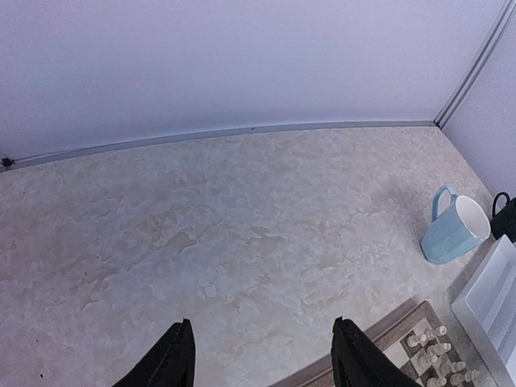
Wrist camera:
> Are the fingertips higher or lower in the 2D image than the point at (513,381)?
higher
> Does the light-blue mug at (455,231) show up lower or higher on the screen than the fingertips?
higher
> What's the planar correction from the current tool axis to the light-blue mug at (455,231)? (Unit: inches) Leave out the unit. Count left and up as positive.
(-11.6, -4.7)
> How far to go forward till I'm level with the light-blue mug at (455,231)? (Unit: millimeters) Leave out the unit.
229
